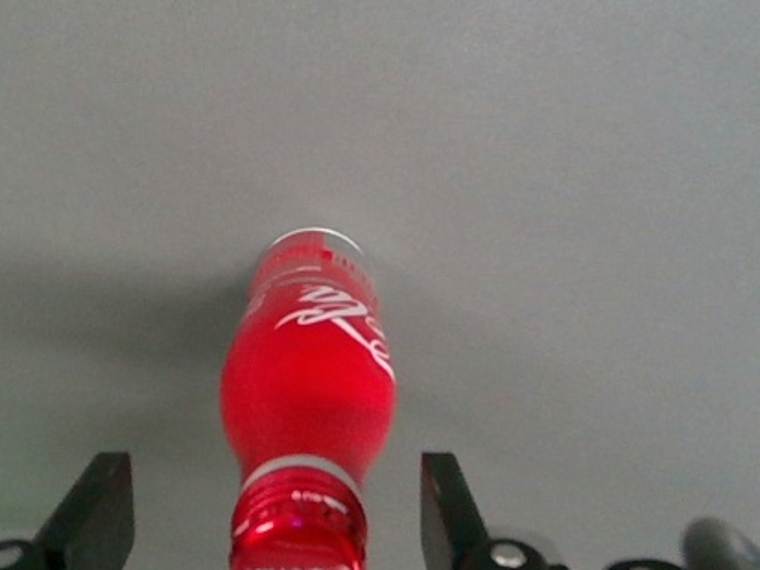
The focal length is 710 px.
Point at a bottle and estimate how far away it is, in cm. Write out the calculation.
Pixel: (308, 369)
Opposite edges: (225, 429), (388, 429)
Size in the image = 388 - 225 = 163 px
Actual size ≈ 4.3 cm
Distance = focal length * actual size / size in the image = 710 * 4.3 / 163 = 18.7 cm
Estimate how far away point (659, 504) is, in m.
0.347
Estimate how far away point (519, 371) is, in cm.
33.0
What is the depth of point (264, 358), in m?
0.192
